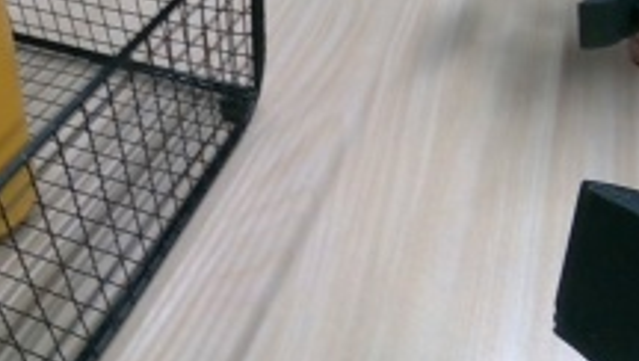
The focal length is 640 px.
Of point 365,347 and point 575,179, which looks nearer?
point 365,347

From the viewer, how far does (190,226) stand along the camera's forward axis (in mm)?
284

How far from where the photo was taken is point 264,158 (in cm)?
32.0

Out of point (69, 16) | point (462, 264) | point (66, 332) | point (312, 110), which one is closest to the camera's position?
point (66, 332)

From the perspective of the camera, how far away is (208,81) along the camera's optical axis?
0.352 metres

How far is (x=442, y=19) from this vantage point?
1.389 feet

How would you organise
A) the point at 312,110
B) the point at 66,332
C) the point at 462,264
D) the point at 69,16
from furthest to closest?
the point at 69,16 > the point at 312,110 > the point at 462,264 > the point at 66,332

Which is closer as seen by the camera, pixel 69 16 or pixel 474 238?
pixel 474 238

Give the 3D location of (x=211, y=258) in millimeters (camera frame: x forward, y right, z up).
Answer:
(273, -47, -34)

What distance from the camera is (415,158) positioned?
0.327 metres

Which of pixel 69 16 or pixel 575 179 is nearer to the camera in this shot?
pixel 575 179

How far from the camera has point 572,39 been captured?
41.2 cm

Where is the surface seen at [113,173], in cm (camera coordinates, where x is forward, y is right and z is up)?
(30.3, -10.0, 0.3)

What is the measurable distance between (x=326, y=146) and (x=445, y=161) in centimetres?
5.7

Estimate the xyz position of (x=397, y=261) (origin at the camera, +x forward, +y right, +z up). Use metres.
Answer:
(0.280, 0.031, -0.034)

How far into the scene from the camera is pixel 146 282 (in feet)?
0.843

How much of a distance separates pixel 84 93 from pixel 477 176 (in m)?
0.201

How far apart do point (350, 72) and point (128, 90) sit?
12.7 cm

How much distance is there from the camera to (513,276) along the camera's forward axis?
0.280m

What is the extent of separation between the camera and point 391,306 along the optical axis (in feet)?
0.865

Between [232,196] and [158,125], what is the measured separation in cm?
6.5

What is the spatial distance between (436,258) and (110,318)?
136mm

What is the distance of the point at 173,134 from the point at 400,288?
13.8 centimetres
